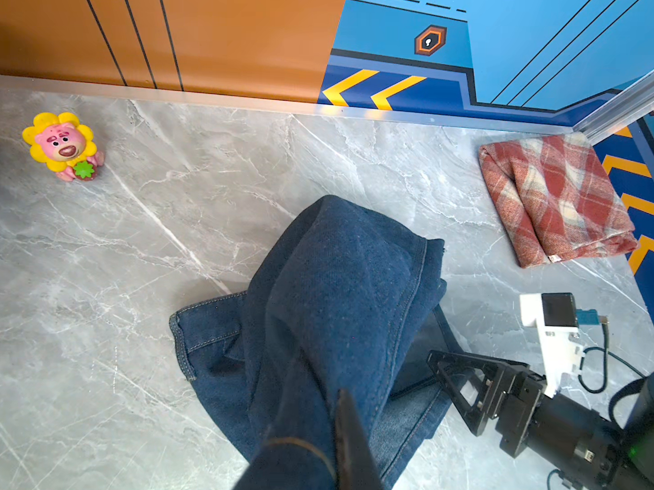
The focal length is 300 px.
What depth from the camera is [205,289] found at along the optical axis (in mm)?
352

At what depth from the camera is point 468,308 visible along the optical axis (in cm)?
42.8

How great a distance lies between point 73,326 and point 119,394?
0.08 meters

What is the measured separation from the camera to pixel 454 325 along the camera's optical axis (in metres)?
0.41

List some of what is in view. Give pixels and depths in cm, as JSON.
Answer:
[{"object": "yellow toy", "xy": [61, 149], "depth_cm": 31.2}]

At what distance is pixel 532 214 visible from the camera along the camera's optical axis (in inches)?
18.21

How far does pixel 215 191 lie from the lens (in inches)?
15.24

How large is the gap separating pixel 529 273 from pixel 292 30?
478mm

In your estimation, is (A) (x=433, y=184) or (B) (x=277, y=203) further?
(A) (x=433, y=184)

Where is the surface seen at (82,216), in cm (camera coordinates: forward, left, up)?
(34.3, 27.4, 3.1)

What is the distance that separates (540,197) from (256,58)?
457mm

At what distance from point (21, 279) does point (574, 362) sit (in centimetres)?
54.6

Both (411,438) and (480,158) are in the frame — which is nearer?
(411,438)

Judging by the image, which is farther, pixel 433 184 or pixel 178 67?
pixel 433 184

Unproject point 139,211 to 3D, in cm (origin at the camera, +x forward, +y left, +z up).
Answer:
(35.8, 22.0, 3.8)

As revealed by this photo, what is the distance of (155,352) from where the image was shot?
0.32 meters

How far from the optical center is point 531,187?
46.1 cm

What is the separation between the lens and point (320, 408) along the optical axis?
83 mm
